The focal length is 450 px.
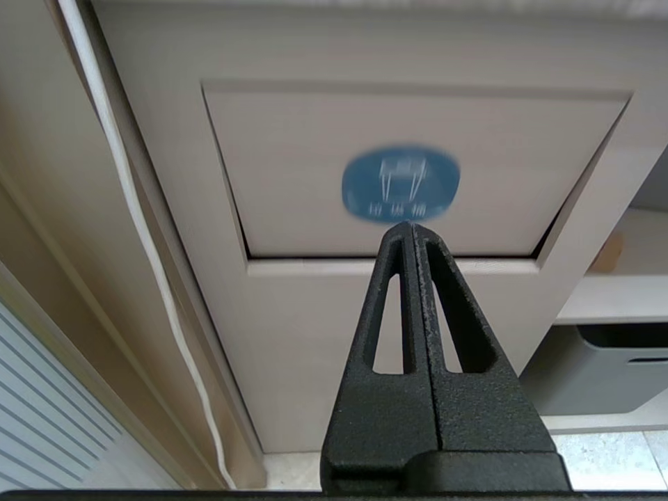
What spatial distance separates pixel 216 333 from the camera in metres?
0.565

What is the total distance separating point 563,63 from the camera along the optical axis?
0.923ft

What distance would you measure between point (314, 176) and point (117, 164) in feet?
0.479

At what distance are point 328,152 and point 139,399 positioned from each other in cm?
35.3

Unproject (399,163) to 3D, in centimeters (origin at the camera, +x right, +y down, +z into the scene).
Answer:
(5.4, -7.0, 36.3)

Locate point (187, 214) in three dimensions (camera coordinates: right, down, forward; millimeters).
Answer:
(-127, -31, 408)

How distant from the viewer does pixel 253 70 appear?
30.1cm

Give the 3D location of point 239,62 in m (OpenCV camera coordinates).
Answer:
(-0.060, -0.121, 0.296)

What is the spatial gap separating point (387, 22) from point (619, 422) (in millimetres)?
930

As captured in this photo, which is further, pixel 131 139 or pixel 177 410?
pixel 177 410

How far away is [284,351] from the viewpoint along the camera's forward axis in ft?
1.971

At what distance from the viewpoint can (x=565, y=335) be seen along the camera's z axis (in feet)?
2.260

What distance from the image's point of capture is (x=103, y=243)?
37.8 cm

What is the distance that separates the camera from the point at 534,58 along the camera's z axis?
280 millimetres

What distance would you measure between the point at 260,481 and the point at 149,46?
75.6cm

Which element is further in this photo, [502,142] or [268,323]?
[268,323]

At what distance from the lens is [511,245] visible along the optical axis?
17.61 inches

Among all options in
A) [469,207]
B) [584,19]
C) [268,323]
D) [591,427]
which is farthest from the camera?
[591,427]

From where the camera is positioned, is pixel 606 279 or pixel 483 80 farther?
pixel 606 279

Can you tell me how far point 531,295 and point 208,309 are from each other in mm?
362

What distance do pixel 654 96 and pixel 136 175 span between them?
1.228 feet

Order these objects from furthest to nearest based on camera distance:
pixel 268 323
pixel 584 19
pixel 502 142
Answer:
pixel 268 323, pixel 502 142, pixel 584 19

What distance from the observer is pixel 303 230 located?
0.437 meters
